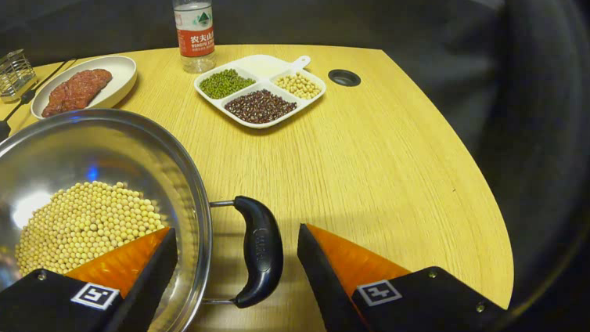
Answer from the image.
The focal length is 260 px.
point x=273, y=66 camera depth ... 37 centimeters.
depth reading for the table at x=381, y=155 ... 28 centimeters.
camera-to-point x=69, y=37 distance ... 33 centimeters.
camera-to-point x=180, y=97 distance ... 32 centimeters.
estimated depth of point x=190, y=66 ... 36 centimeters.
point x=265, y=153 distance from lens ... 27 centimeters.
